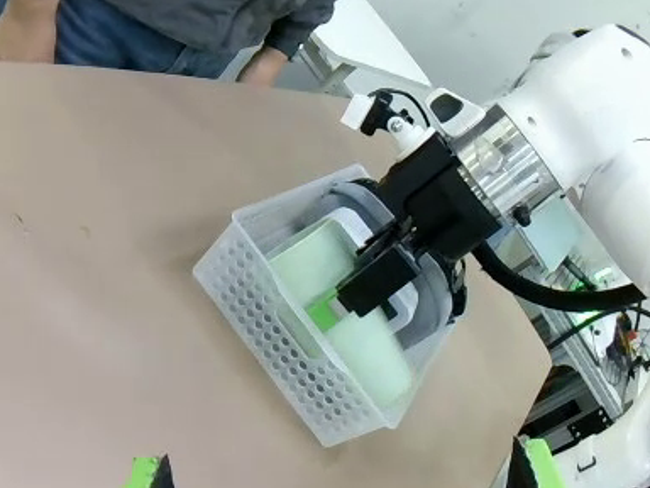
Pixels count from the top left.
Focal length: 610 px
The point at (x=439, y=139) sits 45.5 cm from the camera.
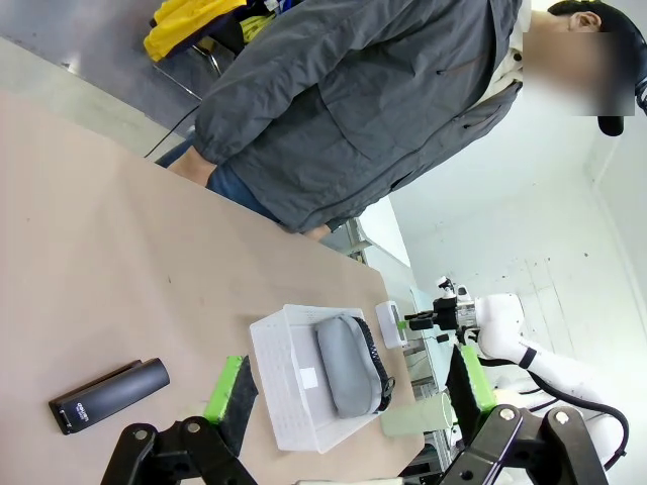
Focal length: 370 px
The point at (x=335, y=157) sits 63.0 cm from the camera.
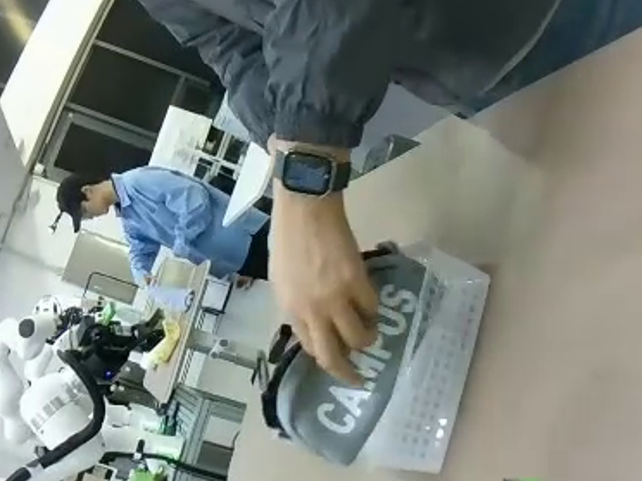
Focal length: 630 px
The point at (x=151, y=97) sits 586.4 cm from the camera.
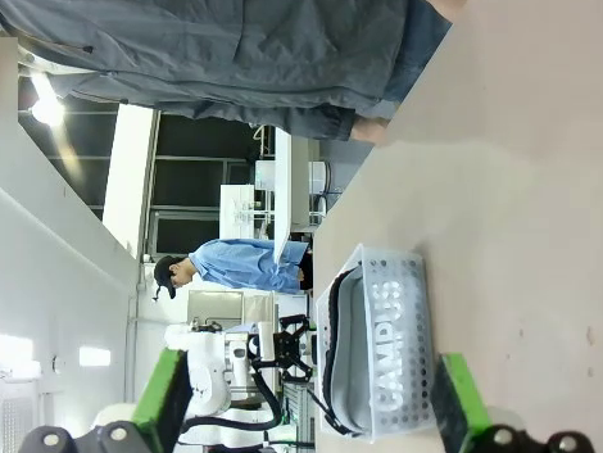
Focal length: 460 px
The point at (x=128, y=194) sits 565.5 cm from the camera.
